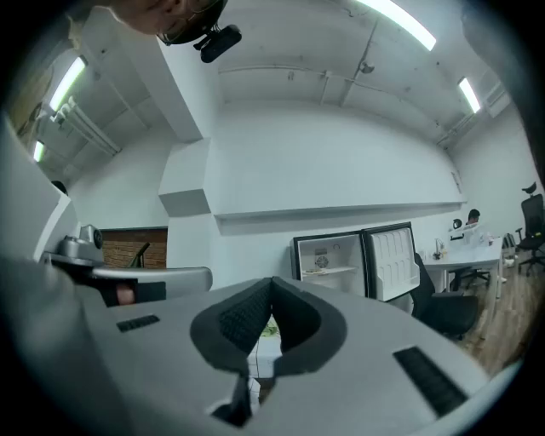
Give an estimate of the distance between the point at (370, 225) and the fridge at (352, 255). (in centimeters) Answer: 59
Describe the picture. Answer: A fisheye view from a gripper shows a white-walled room with an open small fridge, a desk with a person near it on the right, and part of someone's face at the top.
Less than 50 cm between the lens and the fridge at (352, 255)? Answer: No
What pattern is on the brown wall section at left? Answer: It has a brick pattern.
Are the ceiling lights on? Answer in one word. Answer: Yes
Estimate, in the real 3D scene, the distance from the point at (370, 204) to the point at (239, 100). (in centimeters) Answer: 197
